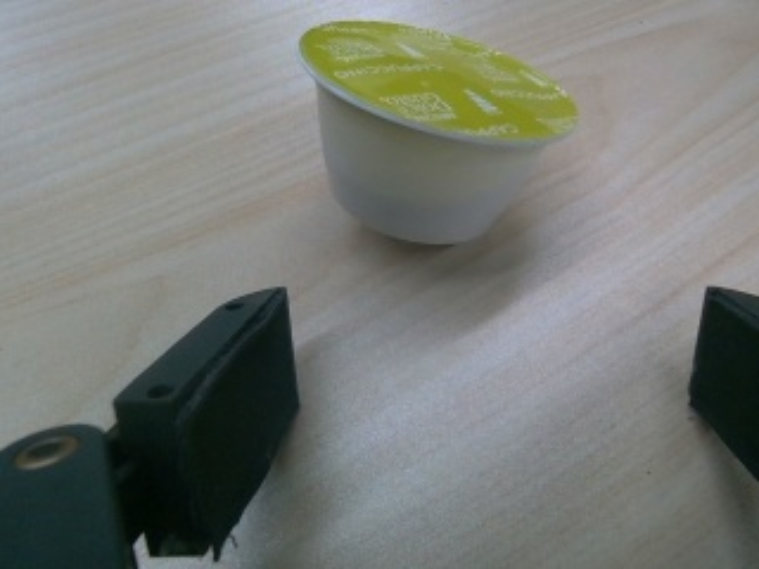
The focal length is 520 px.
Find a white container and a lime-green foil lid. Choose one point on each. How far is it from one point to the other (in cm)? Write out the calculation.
White container: at (435, 143), depth ≈ 8.4 cm
Lime-green foil lid: at (413, 74), depth ≈ 9.1 cm
Gap across the image ≈ 1.5 cm
Depth gap = 9.1 − 8.4 = 0.7 cm
Total distance = √(gap across the image² + depth gap²) = √(1.5² + 0.7²) = 1.7 cm
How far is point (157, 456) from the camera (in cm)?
6.0
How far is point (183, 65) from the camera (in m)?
0.149
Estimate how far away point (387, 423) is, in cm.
10.1
